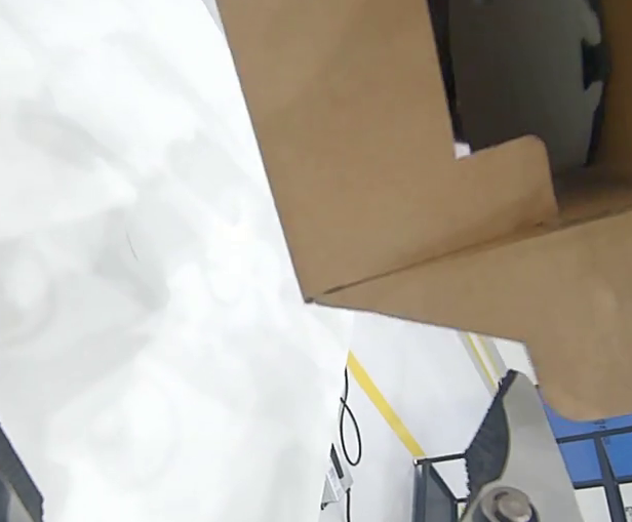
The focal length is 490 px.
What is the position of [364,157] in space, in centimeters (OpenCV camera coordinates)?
(1.0, -2.1, 10.7)

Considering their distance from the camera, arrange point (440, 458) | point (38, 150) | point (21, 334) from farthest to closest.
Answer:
point (440, 458) > point (38, 150) > point (21, 334)

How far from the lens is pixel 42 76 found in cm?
32.7

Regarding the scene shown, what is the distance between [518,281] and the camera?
0.322ft

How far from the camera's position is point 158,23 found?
0.484m

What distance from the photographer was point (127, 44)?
0.428 m

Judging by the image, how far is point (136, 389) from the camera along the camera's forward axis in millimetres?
301

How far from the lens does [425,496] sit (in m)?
2.050

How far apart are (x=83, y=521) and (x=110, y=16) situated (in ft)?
1.282

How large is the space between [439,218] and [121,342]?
0.828 feet

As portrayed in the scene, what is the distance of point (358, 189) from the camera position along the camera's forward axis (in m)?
0.109

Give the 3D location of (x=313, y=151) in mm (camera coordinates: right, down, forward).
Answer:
(-1, -22, 107)

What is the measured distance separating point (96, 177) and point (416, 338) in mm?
2620

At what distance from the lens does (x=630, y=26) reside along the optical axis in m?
0.110

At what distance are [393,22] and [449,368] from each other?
323.9cm

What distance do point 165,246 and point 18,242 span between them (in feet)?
0.417

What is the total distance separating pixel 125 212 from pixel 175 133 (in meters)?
0.122

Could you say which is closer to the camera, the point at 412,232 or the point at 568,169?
the point at 412,232

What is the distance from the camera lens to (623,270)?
95mm

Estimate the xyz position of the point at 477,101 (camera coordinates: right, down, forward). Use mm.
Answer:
(41, -40, 140)

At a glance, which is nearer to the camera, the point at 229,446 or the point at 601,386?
the point at 601,386

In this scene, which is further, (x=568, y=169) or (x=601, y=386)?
(x=568, y=169)

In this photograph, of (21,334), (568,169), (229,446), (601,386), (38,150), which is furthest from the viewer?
(229,446)
